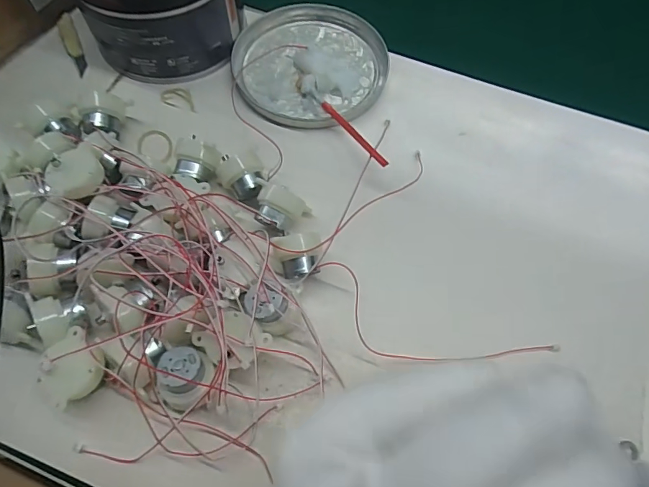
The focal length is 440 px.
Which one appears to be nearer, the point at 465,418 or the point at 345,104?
the point at 465,418

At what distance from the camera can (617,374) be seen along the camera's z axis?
0.903 ft

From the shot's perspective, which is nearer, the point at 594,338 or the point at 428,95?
the point at 594,338

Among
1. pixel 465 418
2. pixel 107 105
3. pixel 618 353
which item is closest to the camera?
pixel 465 418

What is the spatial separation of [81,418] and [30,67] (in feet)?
0.97

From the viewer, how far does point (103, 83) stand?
36.4 cm

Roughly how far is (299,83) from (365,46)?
0.08 metres

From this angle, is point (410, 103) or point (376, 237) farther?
point (410, 103)

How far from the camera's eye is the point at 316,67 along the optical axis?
1.202ft

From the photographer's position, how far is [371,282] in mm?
302

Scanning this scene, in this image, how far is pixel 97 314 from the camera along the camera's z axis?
0.27 metres

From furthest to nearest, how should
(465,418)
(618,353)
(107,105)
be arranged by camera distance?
1. (107,105)
2. (618,353)
3. (465,418)

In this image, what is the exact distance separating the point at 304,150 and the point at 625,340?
0.26 meters

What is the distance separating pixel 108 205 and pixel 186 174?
54 millimetres

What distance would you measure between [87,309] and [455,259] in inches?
9.44

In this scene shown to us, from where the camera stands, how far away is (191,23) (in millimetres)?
345

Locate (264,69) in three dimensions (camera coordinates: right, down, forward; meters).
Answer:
(-0.051, -0.149, 0.378)

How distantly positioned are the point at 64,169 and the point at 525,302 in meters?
0.32

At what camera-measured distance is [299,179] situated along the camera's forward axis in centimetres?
32.9

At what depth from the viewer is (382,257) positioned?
0.31 meters

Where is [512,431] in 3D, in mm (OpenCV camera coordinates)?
(48, 48, 110)

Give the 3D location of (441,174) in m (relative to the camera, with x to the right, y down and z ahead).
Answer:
(0.090, -0.053, 0.336)

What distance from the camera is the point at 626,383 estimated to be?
0.895 ft
